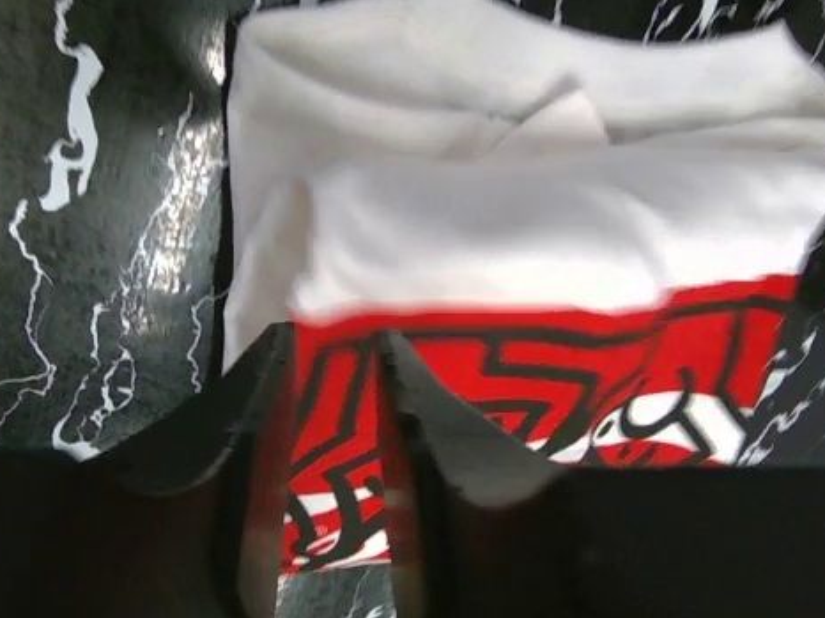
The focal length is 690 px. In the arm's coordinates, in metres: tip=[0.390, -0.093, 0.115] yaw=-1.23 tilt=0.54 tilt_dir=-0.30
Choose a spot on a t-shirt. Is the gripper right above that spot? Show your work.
T-shirt: pixel (583, 215)
Where the gripper would land: (242, 199)
Offset right in the image: about 0.111 m
Offset up in the image: about -0.005 m
Image right, in the arm's axes = (cos(yaw), sin(yaw)) = (cos(-1.23), sin(-1.23)) = (0.334, -0.942)
Image up, in the arm's axes = (-sin(yaw), cos(yaw)) = (0.942, 0.334)
Move = offset right * image right + offset up * image up = 0.111 * (0.334, -0.942) + (-0.005) * (0.942, 0.334) = (0.032, -0.106) m
Goal = tip + move = (0.390, -0.093) + (0.032, -0.106) = (0.422, -0.199) m
Length of the move = sqrt(0.032^2 + (-0.106)^2) = 0.111 m
Lined up (within 0.02 m)? 0.111 >= 0.02, so no
